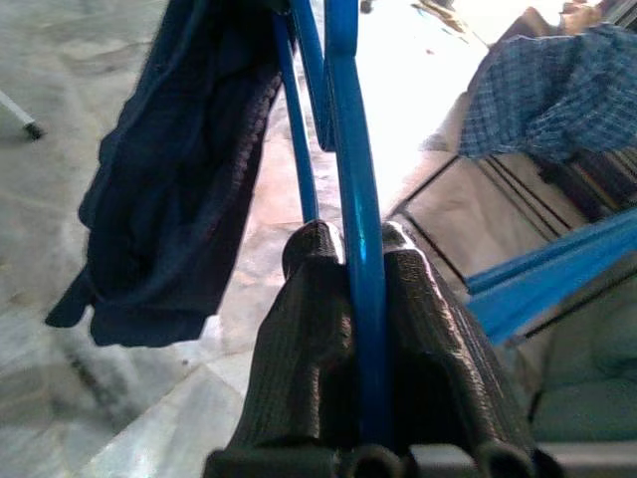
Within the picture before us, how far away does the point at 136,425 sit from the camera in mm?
661

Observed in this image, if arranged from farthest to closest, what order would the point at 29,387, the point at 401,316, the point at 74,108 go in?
the point at 74,108
the point at 29,387
the point at 401,316

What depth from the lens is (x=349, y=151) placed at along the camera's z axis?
69 mm

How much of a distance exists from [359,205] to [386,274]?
13 mm

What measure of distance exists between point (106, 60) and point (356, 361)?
1200mm

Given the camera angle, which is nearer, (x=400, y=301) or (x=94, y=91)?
(x=400, y=301)

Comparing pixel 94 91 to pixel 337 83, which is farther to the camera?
pixel 94 91

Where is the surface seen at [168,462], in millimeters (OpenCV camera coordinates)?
(-241, 372, 655)

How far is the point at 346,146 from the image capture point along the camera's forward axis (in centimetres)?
6.9

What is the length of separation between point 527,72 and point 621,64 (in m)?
0.117

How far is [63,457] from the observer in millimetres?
599

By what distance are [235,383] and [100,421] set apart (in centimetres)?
22.7

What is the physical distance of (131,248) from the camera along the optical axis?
0.260 meters

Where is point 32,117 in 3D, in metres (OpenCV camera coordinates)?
(-0.602, -0.246, 0.857)

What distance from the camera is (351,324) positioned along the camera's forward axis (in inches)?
2.43

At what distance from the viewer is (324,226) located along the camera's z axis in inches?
3.54

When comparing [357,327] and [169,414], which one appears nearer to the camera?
[357,327]

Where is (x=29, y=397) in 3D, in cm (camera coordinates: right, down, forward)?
(-43.8, 25.0, 61.7)

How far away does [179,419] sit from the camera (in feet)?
2.274

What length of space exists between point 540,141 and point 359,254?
27.81 inches

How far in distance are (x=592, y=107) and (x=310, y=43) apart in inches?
24.66

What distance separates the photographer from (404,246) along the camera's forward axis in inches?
2.93

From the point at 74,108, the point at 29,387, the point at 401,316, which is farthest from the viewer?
the point at 74,108
